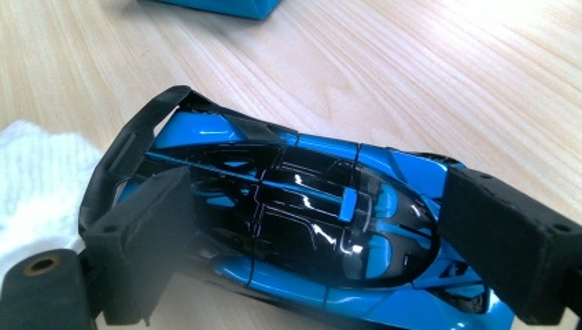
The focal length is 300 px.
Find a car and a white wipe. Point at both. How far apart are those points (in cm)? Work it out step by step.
Car: pixel (317, 205), depth ≈ 9.4 cm
White wipe: pixel (50, 161), depth ≈ 14.4 cm
Gap across the image ≈ 12.6 cm
Depth gap = 14.4 - 9.4 = 5.0 cm
Straight-line distance = √(gap across the image² + depth gap²) = √(12.6² + 5.0²) = 13.6 cm
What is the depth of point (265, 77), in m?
0.172
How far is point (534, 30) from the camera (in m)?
0.181
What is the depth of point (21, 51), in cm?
19.6
